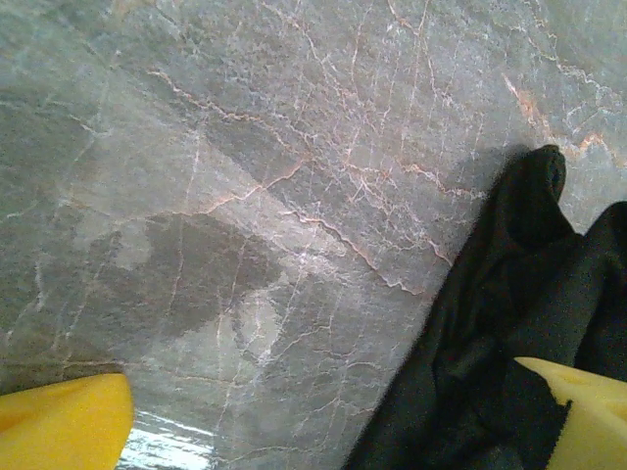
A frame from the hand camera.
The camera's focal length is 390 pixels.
Question: Tell me how far it is between the spot at pixel (147, 354) and the black t-shirt at pixel (529, 324). Use cm.
Answer: 12.8 cm.

Question: Is the distance from the camera to the black t-shirt at pixel (529, 324) smaller than the distance from the camera to the spot at pixel (140, 59)? True or false?
Answer: False.

Question: In the actual world, the spot at pixel (15, 130) is how far from the spot at pixel (546, 177) (cm)?
Answer: 18.1 cm.

Question: which of the spot at pixel (546, 177) and the spot at pixel (15, 130) does the camera see from farther away
Answer: The spot at pixel (546, 177).

Question: How far off is the spot at pixel (221, 367) from whoever took this picture (cm)?
Answer: 10.8 cm.

Question: what is distance of the spot at pixel (246, 453) to the camera
Use cm.
Answer: 11.9 cm.

